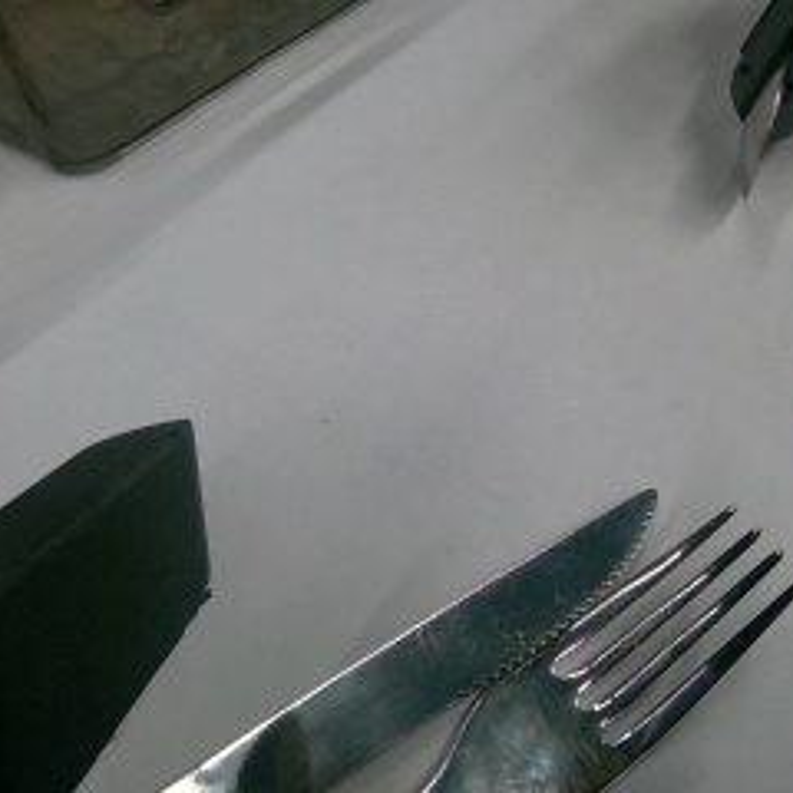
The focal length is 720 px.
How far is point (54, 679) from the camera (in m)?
0.063
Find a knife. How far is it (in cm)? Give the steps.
Location: (464, 649)
Edge pixels: (403, 632), (447, 702)
Size in pixels = √((447 - 403)² + (702 - 632)²) = 83 px
Real size ≈ 1.4 cm
Depth = focal length × real size / size in pixels = 720 × 1.4 / 83 = 12.1 cm
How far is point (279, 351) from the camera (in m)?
0.164
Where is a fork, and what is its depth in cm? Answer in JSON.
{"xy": [546, 738], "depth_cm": 11.9}
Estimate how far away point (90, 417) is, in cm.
15.0
